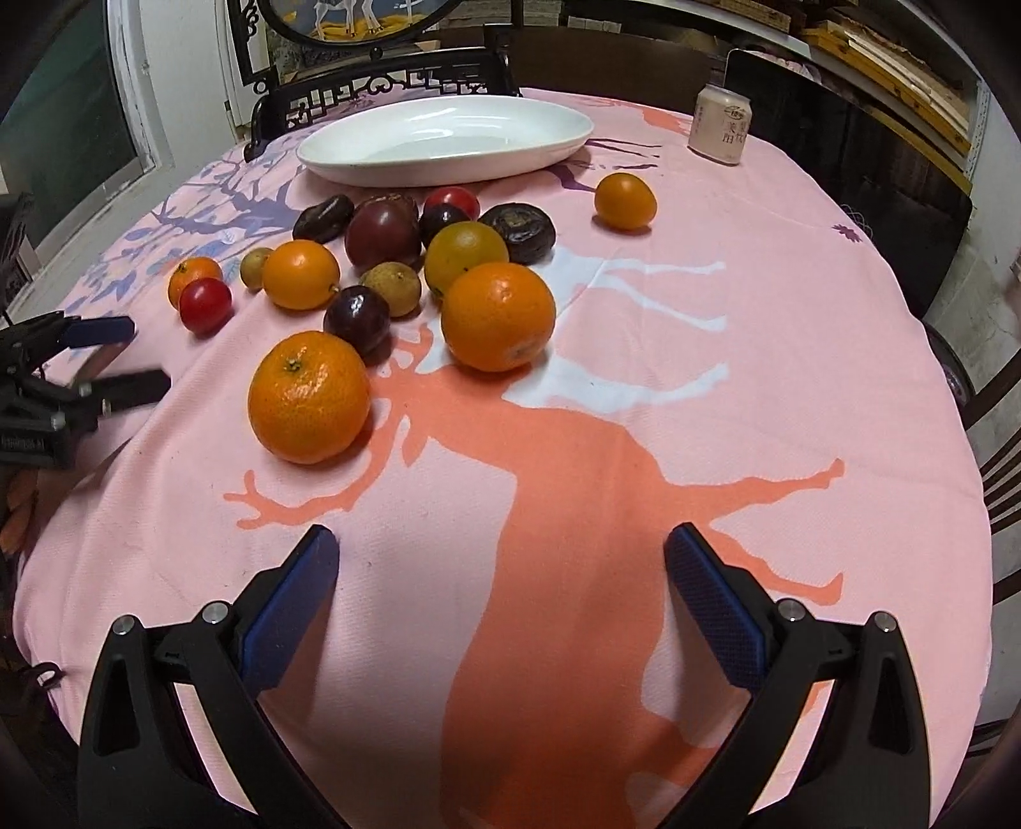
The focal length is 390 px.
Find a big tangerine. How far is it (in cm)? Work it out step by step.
Pixel: (498, 321)
Edge pixels: (441, 317), (555, 317)
Size in the image = 555 − 441 = 114 px
Actual size ≈ 4.0 cm
Depth = focal length × actual size / size in the image = 390 × 4.0 / 114 = 13.7 cm
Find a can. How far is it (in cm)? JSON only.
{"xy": [721, 122], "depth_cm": 28.3}
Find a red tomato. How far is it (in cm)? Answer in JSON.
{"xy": [459, 197], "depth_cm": 19.2}
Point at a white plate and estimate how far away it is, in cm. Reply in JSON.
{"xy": [427, 142], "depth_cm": 30.4}
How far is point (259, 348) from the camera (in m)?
0.16
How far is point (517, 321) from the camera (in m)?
0.13
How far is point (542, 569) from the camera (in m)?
0.11
